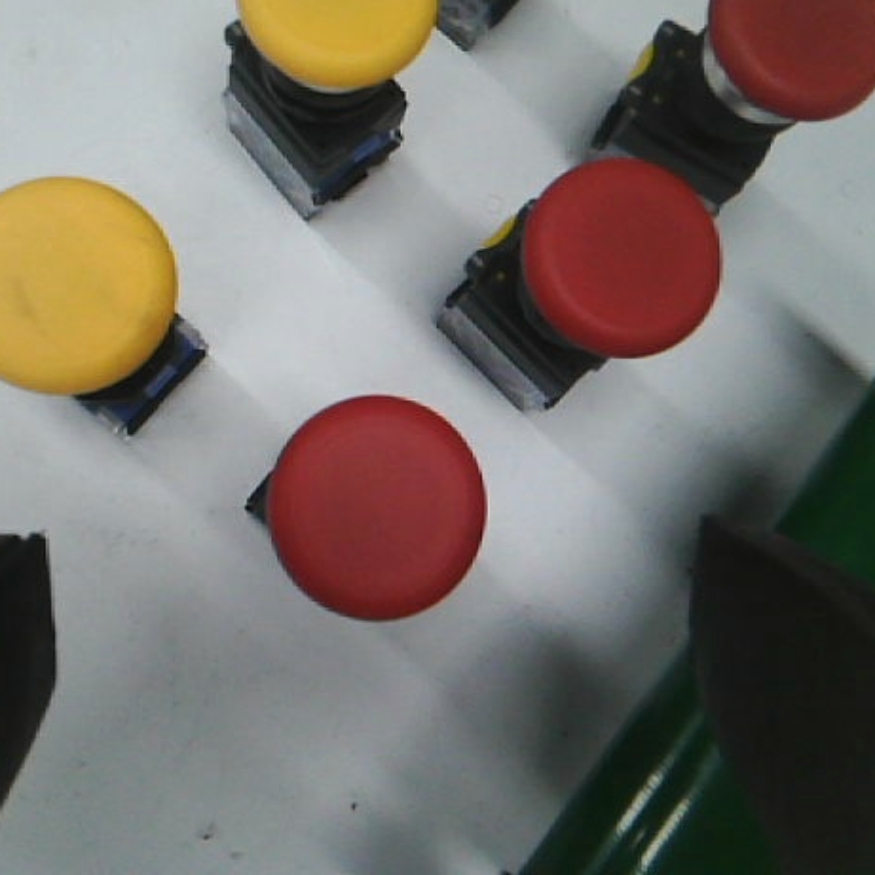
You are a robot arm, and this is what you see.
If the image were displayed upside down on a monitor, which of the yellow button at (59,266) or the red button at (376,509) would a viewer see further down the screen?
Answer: the yellow button
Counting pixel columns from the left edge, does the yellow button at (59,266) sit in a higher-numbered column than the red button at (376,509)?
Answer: no
